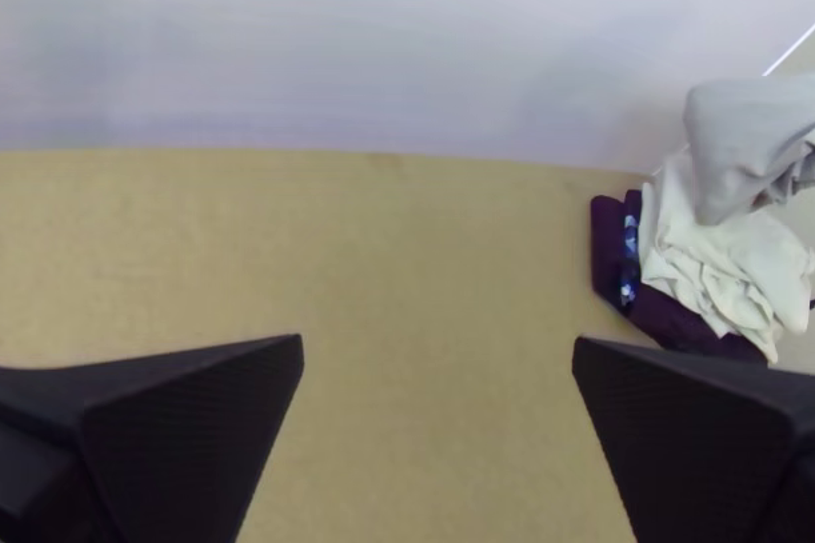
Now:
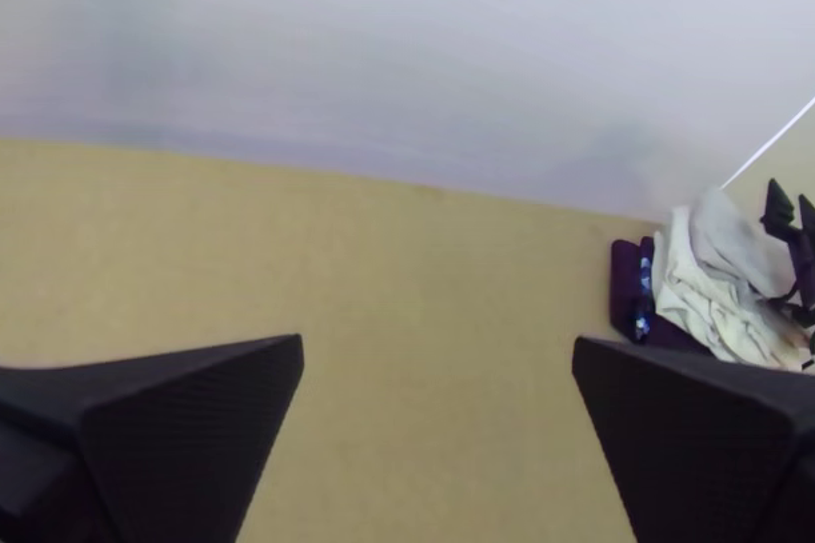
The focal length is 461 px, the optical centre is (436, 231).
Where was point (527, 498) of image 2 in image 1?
[515, 495]
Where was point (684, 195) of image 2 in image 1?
[662, 143]
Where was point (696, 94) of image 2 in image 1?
[675, 38]
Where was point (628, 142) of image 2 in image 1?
[604, 91]
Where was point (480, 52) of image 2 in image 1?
[436, 3]
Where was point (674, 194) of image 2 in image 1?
[648, 143]
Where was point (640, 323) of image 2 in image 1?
[625, 290]
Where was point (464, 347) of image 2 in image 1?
[436, 336]
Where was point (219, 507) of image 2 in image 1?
on the gripper
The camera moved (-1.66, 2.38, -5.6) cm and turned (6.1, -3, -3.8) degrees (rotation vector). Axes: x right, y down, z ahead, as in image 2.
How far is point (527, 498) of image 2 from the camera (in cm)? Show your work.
Match in image 1: (515, 495)
Lens distortion: too large to triangulate
Depth by eye ≈ 40.0 cm
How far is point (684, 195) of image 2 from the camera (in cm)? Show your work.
Match in image 1: (662, 143)
Lens distortion: too large to triangulate
Depth by eye ≈ 105.4 cm
